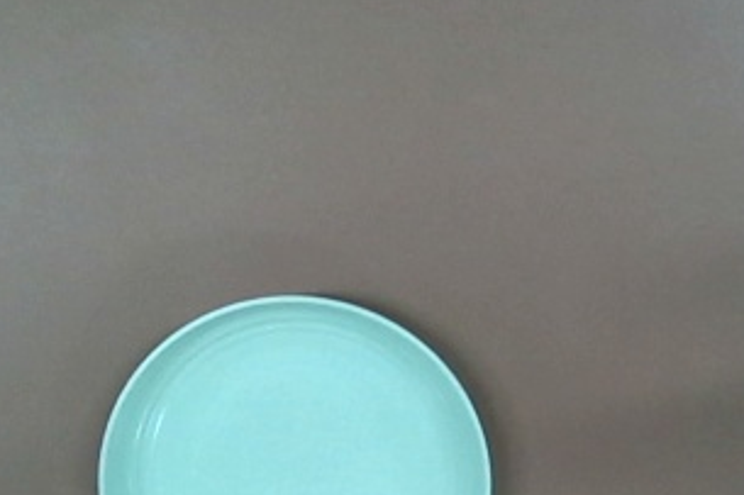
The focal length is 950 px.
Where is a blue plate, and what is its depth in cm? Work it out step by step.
Pixel: (298, 457)
Edges: (101, 484), (489, 484)
Apparent size = 489 − 101 = 388 px
Physical size ≈ 19.6 cm
Depth = focal length × physical size / apparent size = 950 × 19.6 / 388 = 48.0 cm
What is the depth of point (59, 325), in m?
0.483
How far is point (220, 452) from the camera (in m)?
0.493
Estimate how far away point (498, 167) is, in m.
0.473
